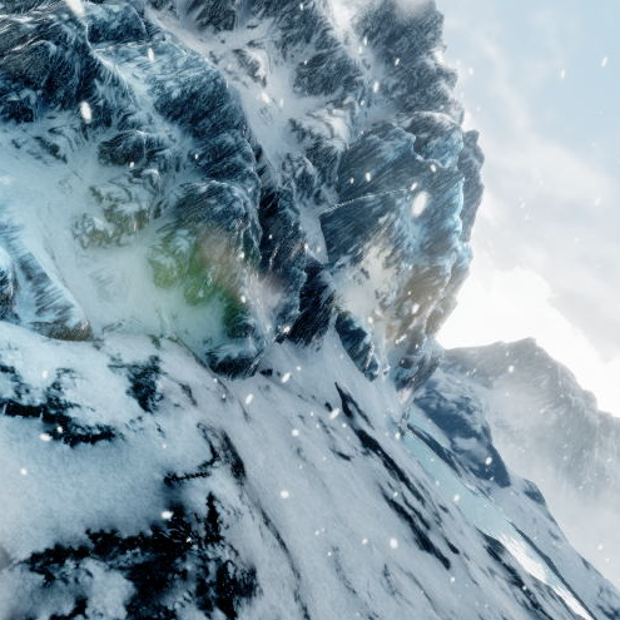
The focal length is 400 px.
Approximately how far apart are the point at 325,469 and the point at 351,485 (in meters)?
1.08

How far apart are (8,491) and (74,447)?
0.81 m

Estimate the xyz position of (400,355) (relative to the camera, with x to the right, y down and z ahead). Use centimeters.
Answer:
(586, 288, 2595)

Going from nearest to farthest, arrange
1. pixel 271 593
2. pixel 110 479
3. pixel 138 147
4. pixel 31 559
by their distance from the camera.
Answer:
pixel 31 559
pixel 110 479
pixel 271 593
pixel 138 147

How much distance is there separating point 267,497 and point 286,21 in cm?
2757

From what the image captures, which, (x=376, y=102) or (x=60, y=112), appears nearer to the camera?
(x=60, y=112)

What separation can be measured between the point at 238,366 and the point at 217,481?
4003 mm

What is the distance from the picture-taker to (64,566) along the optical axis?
3.54 m

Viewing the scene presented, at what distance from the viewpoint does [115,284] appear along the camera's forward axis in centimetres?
729

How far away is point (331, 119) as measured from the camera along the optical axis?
83.2 feet

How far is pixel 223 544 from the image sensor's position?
482 centimetres

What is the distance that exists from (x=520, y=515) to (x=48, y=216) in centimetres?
5036

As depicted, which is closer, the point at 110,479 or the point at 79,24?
the point at 110,479

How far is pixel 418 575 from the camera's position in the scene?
31.0ft

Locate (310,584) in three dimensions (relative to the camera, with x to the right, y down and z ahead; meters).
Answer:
(0.01, 3.94, 5.89)

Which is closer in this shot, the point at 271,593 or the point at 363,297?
the point at 271,593

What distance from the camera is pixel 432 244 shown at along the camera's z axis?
26.4 meters

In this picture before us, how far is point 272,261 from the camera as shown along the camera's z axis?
12333 mm

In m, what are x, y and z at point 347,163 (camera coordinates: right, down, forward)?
(2.45, -9.46, 25.49)

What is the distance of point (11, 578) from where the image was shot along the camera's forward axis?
128 inches

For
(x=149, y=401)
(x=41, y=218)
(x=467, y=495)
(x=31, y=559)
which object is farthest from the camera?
(x=467, y=495)

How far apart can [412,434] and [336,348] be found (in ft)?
52.7

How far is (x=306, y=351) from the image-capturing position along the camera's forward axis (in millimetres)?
15198
